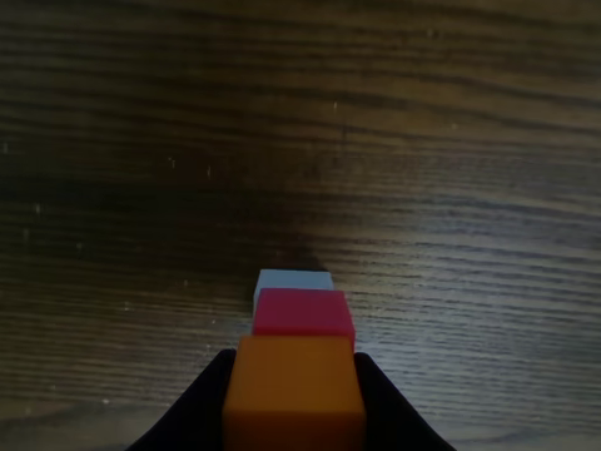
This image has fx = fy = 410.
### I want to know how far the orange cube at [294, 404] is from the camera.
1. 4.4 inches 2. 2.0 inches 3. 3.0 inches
3

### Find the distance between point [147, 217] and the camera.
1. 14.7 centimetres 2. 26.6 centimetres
1

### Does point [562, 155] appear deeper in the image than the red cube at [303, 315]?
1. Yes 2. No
1

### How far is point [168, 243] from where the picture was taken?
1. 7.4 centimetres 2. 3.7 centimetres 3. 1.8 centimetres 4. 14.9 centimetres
4

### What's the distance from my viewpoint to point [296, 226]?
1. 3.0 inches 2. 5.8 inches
2

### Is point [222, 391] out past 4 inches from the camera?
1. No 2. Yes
1

